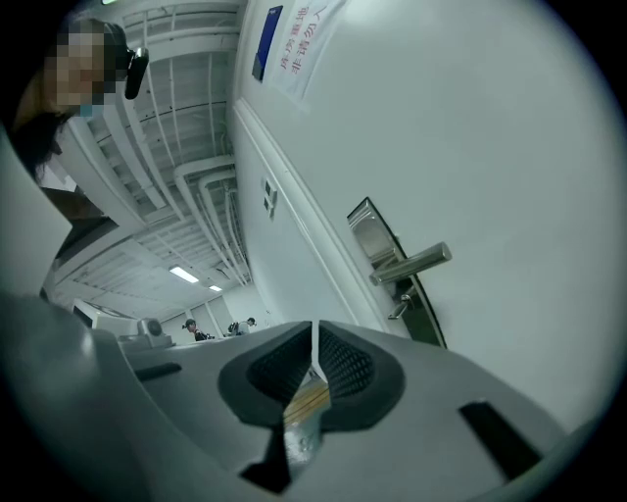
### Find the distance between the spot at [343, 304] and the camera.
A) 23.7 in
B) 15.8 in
B

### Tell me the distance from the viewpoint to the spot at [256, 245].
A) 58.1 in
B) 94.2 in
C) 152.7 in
A

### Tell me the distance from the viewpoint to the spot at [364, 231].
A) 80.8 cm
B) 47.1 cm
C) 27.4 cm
C

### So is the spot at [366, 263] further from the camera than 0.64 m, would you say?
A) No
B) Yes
A

